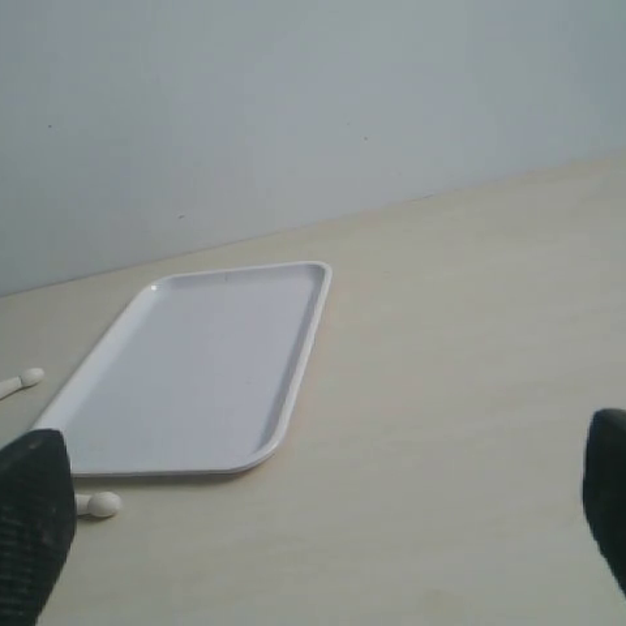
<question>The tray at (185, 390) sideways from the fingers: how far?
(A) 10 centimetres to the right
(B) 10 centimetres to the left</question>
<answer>B</answer>
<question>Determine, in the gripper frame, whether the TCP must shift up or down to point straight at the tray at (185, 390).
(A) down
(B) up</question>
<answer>A</answer>
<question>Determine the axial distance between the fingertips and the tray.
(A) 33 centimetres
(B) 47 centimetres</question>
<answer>A</answer>
